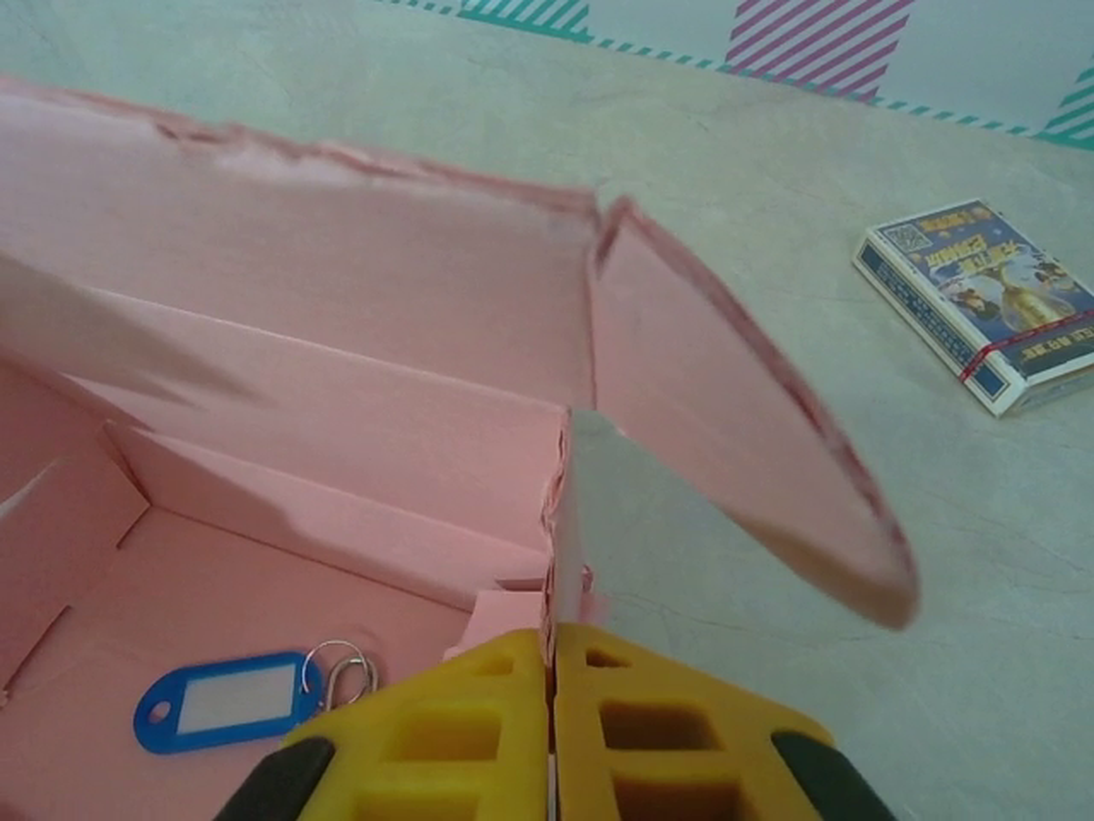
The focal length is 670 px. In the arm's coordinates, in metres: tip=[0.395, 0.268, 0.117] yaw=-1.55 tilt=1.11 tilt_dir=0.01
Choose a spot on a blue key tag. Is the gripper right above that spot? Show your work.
Blue key tag: at (241, 700)
Going straight down, the gripper lands at: (543, 783)
Offset right in the image ≈ -0.083 m
Offset up in the image ≈ 0.020 m
Image right, in the arm's axes = (cos(yaw), sin(yaw)) = (cos(-1.55), sin(-1.55)) = (0.021, -1.000)
Image up, in the arm's axes = (-sin(yaw), cos(yaw)) = (1.000, 0.021)
Move = offset right · image right + offset up · image up = -0.083 · (0.021, -1.000) + 0.020 · (1.000, 0.021) = (0.018, 0.083) m
New position = tip + move = (0.395, 0.268) + (0.018, 0.083) = (0.413, 0.351) m
Distance to move = √(0.018² + 0.083²) = 0.085 m
Lined up (within 0.02 m)? 0.085 ≥ 0.02, so no
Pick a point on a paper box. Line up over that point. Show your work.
Paper box: at (994, 303)
Going straight down, the gripper lands at: (543, 783)
Offset right in the image ≈ 0.168 m
Offset up in the image ≈ 0.153 m
Image right, in the arm's axes = (cos(yaw), sin(yaw)) = (cos(-1.55), sin(-1.55)) = (0.021, -1.000)
Image up, in the arm's axes = (-sin(yaw), cos(yaw)) = (1.000, 0.021)
Move = offset right · image right + offset up · image up = 0.168 · (0.021, -1.000) + 0.153 · (1.000, 0.021) = (0.157, -0.165) m
New position = tip + move = (0.395, 0.268) + (0.157, -0.165) = (0.552, 0.103) m
Distance to move = √(0.157² + (-0.165)²) = 0.228 m
Lined up before moving (within 0.02 m)? 0.228 ≥ 0.02, so no
